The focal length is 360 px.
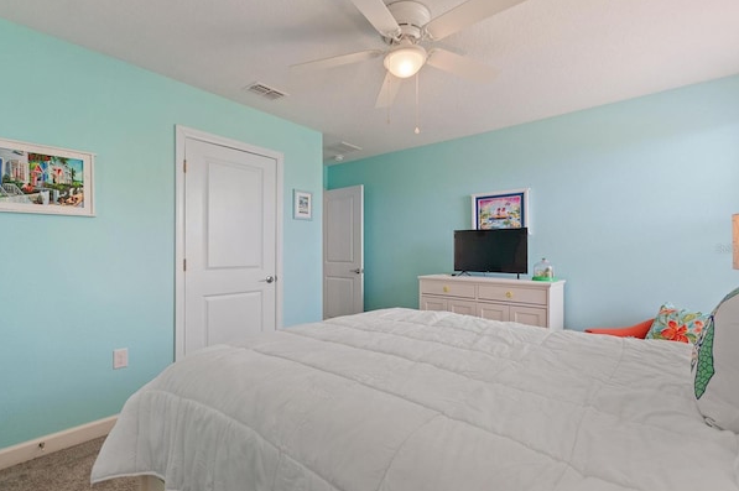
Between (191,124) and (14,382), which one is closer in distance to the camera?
(14,382)

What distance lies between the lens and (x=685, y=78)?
267 centimetres

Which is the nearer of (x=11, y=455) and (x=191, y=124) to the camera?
(x=11, y=455)

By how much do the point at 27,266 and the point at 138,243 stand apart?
581 millimetres

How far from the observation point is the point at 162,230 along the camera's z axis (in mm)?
2588

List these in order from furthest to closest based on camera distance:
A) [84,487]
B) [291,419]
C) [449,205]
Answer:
1. [449,205]
2. [84,487]
3. [291,419]

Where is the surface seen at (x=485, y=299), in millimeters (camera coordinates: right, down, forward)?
(1056, 498, 3285)

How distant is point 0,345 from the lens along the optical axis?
1.91 meters

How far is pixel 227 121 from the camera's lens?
3000 mm

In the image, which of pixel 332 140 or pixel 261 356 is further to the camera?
pixel 332 140

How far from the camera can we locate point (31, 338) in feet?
6.57

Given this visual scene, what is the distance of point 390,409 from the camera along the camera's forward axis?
866mm

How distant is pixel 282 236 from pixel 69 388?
1885 mm

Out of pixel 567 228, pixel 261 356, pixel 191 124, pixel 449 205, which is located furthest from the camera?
pixel 449 205

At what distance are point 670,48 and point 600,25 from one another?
64cm

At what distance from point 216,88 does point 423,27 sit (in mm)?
1768

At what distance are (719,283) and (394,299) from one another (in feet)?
9.65

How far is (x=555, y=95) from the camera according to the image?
294 cm

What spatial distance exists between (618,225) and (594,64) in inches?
53.5

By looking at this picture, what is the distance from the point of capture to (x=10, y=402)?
193cm

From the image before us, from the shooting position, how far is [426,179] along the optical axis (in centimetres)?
425

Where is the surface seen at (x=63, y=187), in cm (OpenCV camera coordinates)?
(-184, -35, 213)

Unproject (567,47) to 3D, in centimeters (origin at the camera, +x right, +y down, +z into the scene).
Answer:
(121, -122, 224)
